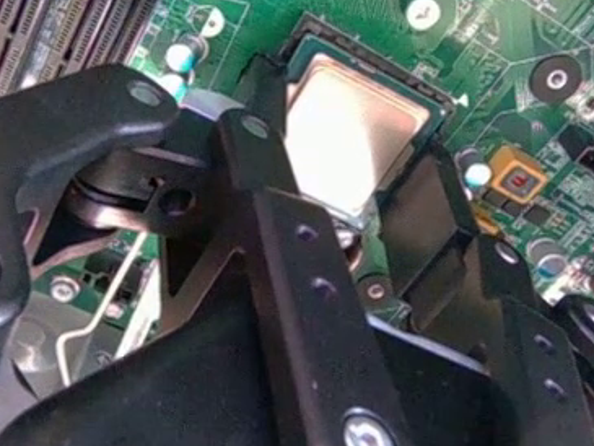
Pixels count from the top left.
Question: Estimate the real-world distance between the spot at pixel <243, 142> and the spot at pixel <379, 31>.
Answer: Straight line: 57 millimeters.

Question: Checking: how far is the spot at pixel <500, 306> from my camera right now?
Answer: I'd estimate 102 millimeters.

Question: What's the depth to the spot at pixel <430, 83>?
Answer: The camera is 150 millimeters from the spot at pixel <430, 83>.

